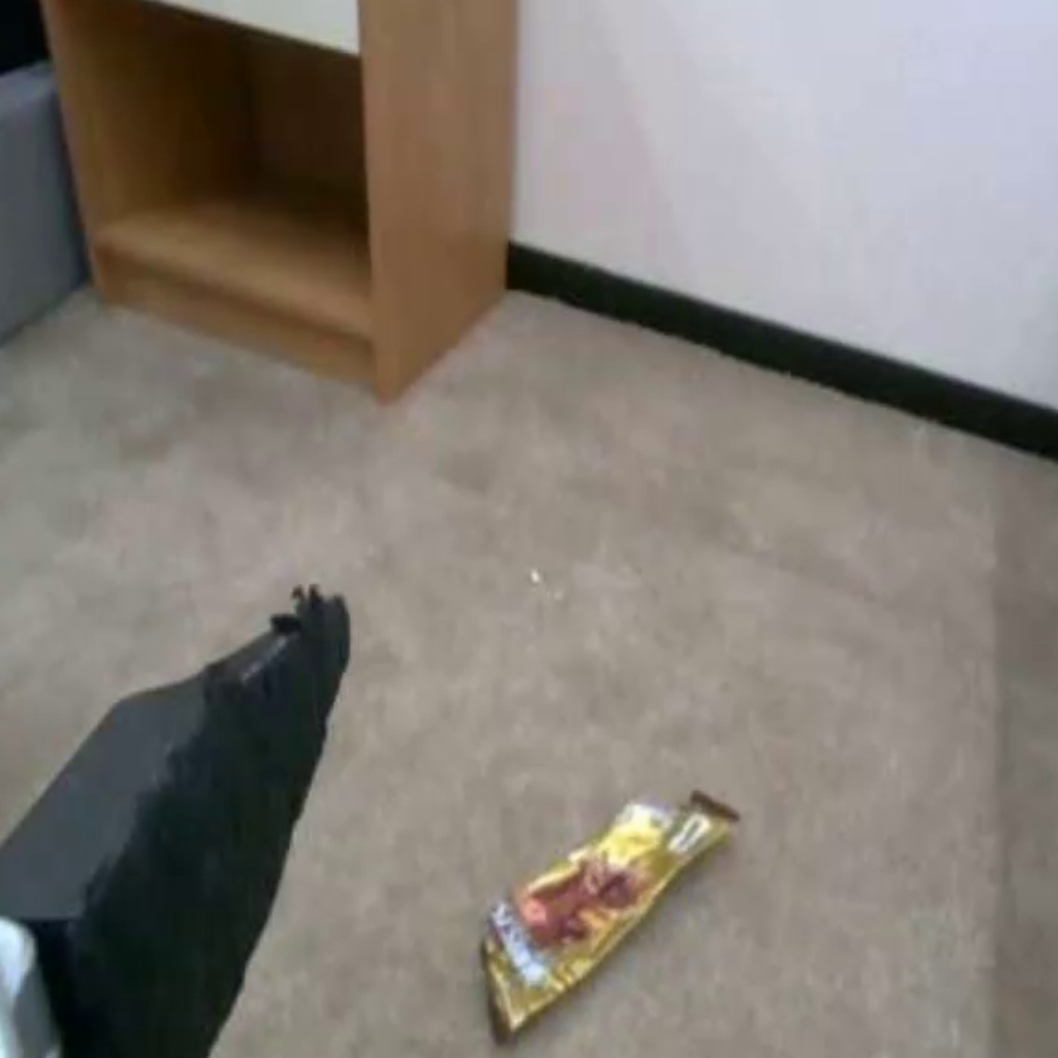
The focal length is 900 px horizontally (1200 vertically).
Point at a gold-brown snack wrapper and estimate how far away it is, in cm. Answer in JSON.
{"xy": [598, 905], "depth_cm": 60.1}
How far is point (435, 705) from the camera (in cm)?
71.9
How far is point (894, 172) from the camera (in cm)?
105.1
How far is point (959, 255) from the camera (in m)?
1.066
